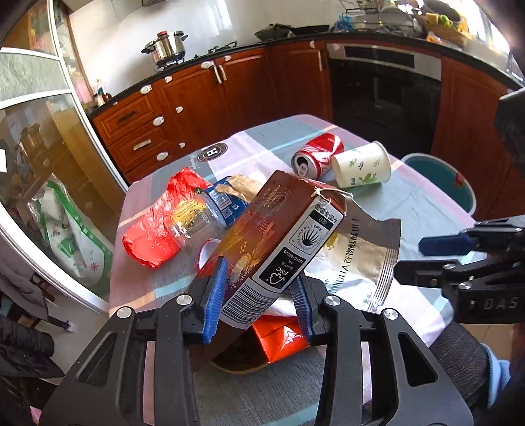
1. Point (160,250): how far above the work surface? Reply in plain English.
Its height is 1.2 in.
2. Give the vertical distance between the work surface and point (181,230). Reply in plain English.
It's 1.9 in up.
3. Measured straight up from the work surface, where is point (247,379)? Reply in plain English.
Its height is 0.0 in.
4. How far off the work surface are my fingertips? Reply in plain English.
The drop is 3.9 in.
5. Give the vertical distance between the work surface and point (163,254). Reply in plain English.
Its height is 1.0 in.
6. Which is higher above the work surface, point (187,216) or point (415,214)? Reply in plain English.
Point (187,216) is higher.
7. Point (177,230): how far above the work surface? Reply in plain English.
Its height is 2.0 in.
